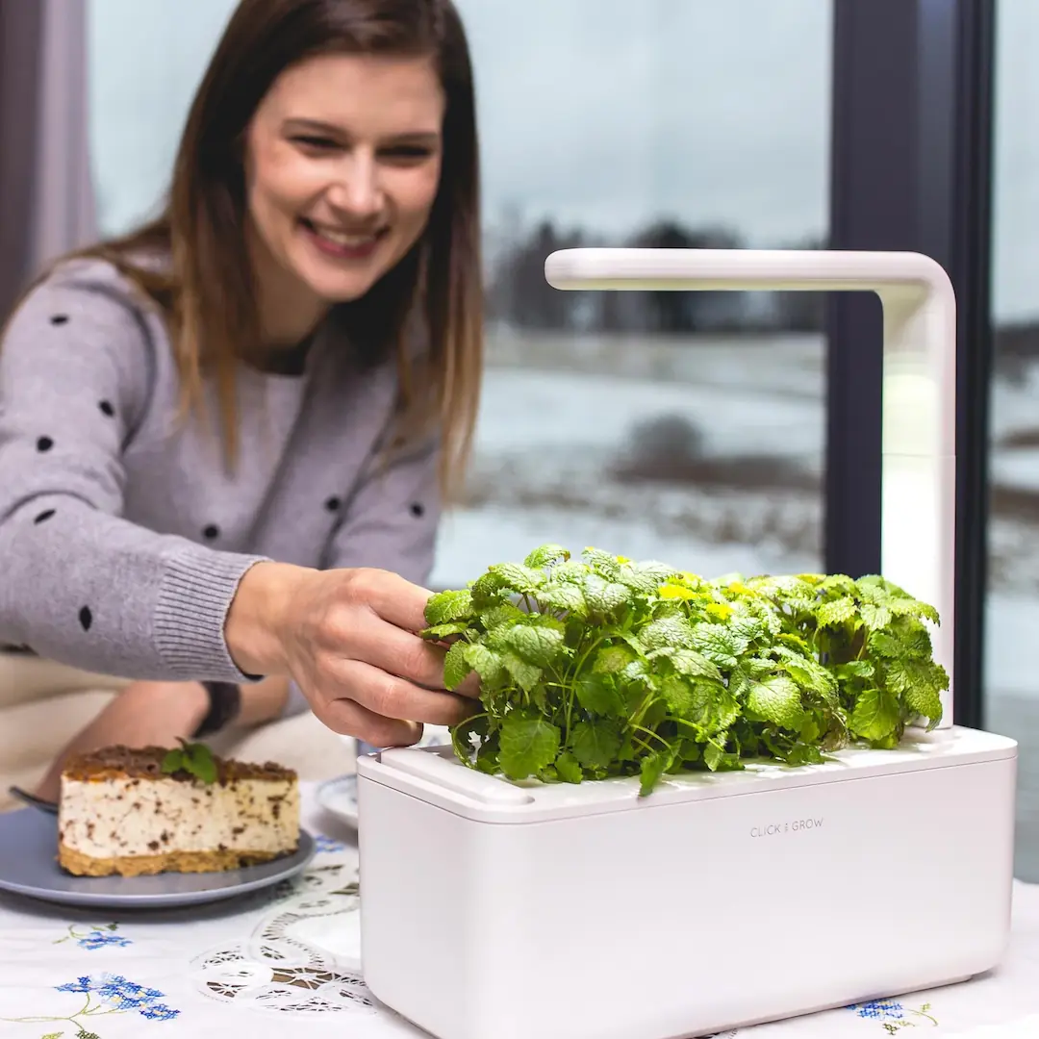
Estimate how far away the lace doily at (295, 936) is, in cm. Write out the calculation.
Edge pixels: (195, 960), (359, 959)
True size ≈ 10.9 cm
Size in the image = √((359 − 195)² + (960 − 959)²) = 164 px
Focal length ≈ 1330 px
Distance = focal length × true size ÷ size in the image = 1330 × 10.9 ÷ 164 = 88.4 cm
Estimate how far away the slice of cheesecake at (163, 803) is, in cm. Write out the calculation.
Edge pixels: (57, 812), (298, 807)
True size ≈ 19.1 cm
Size in the image = √((298 − 57)² + (812 − 807)²) = 241 px
Distance = focal length × true size ÷ size in the image = 1330 × 19.1 ÷ 241 = 105.4 cm
